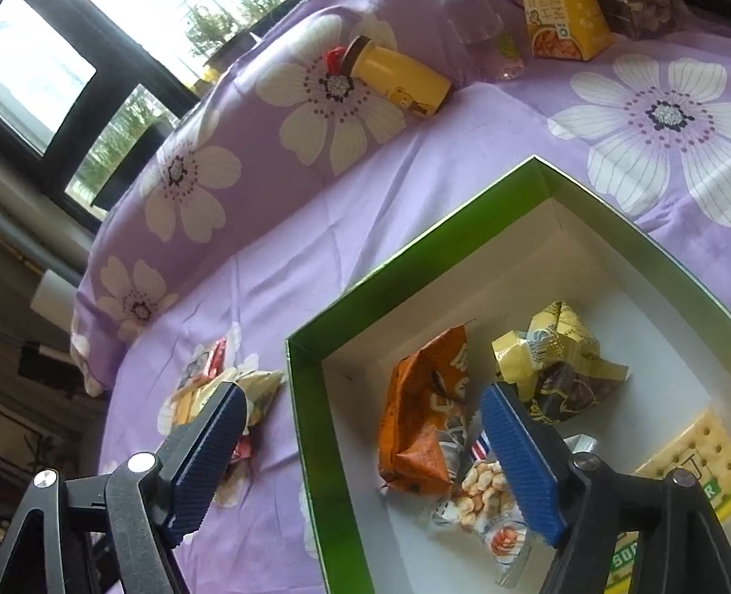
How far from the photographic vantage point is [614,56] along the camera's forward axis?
0.294 m

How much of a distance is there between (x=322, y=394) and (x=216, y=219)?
44.1 centimetres

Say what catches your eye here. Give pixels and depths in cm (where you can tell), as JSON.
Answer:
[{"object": "green box", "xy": [612, 234], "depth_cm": 16.0}, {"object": "orange snack bag", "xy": [423, 418], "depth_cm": 18.2}, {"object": "yellow-brown packet", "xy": [555, 362], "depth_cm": 14.5}, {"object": "peanut packet", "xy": [489, 508], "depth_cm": 13.3}, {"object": "cracker pack", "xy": [694, 465]}]

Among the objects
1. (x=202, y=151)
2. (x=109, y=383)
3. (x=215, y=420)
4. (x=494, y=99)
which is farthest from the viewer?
(x=109, y=383)

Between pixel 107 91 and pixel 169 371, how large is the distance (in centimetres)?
102.9

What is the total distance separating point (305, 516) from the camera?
23.8cm

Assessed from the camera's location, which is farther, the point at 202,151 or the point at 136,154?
the point at 136,154

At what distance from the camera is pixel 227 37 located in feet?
3.116

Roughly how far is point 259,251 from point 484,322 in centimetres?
35.6

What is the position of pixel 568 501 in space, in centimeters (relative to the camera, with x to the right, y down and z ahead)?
(4.3, 4.4, 6.3)

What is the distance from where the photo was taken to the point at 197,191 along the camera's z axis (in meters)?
0.544

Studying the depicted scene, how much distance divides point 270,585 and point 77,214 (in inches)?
59.33

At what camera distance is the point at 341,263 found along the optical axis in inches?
14.50

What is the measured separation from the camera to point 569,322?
16.0cm

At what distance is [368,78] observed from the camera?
0.420m

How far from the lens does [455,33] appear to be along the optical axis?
1.221 feet

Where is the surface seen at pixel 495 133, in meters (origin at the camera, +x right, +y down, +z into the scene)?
(0.129, -0.160, 0.328)

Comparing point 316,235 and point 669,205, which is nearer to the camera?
point 669,205
